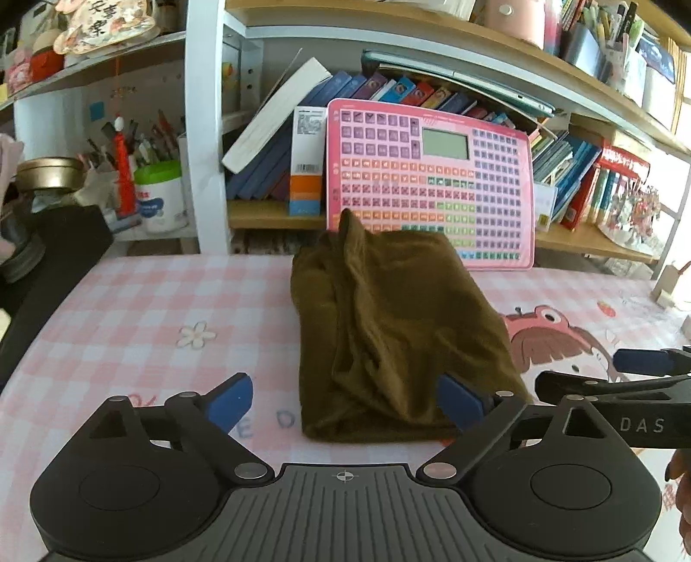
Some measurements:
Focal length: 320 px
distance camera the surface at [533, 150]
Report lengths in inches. It's 16.9 inches away.
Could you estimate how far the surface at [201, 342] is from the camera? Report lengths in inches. 10.5 inches, roughly.
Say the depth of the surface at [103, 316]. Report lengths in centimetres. About 27.3 centimetres from the camera.
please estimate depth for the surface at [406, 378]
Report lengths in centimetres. About 20.2 centimetres from the camera.
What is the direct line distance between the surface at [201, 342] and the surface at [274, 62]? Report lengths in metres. It's about 0.519 metres.
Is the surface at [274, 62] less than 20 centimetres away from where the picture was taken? No
